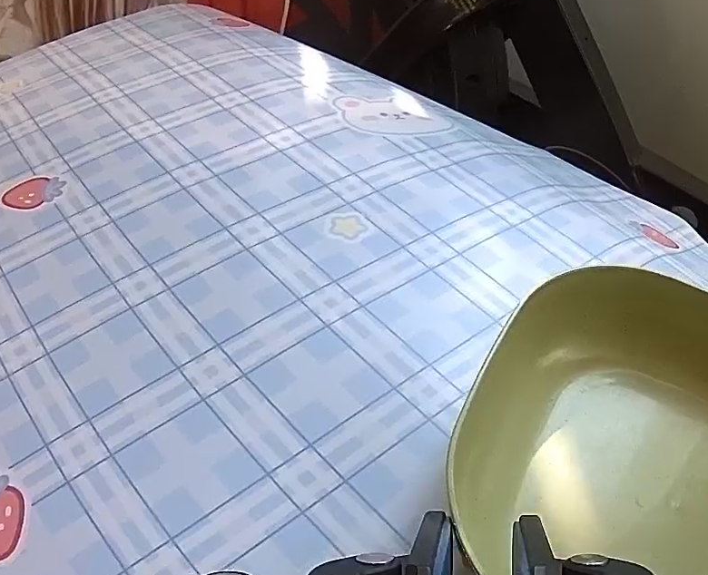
est. distance the surface at x=333, y=504 to the surface at x=619, y=18	74.4 cm
closer to camera (the surface at x=595, y=232 vs the surface at x=698, y=91)	the surface at x=595, y=232
nearer of the surface at x=145, y=261 and the surface at x=619, y=18	the surface at x=145, y=261
the surface at x=66, y=492 distance from viewpoint	16.6 cm
direct distance the surface at x=29, y=539–the surface at x=66, y=492	1.7 cm
